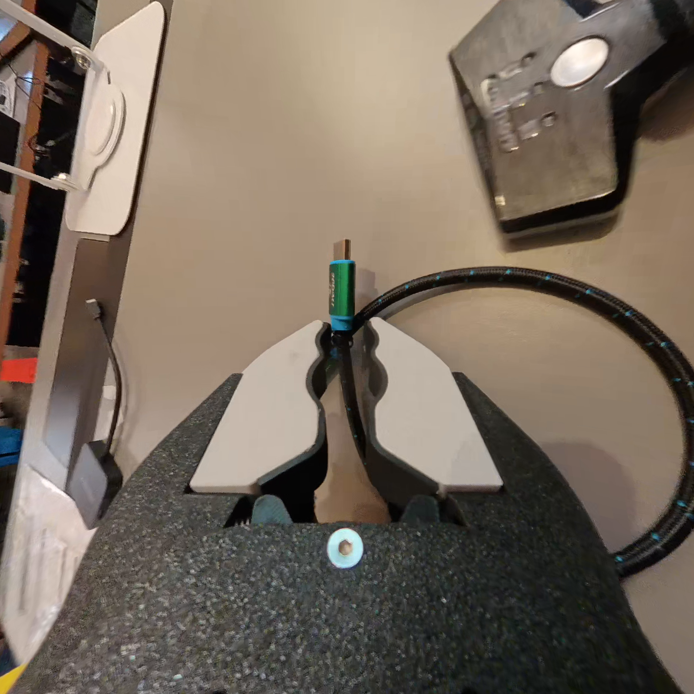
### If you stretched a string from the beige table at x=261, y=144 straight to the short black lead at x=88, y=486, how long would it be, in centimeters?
33.5

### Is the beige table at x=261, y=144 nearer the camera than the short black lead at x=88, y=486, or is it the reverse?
beige table

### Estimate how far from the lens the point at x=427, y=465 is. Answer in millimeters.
67

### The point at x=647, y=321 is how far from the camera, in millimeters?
102

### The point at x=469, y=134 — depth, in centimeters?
13.9

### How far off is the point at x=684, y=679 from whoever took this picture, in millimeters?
96

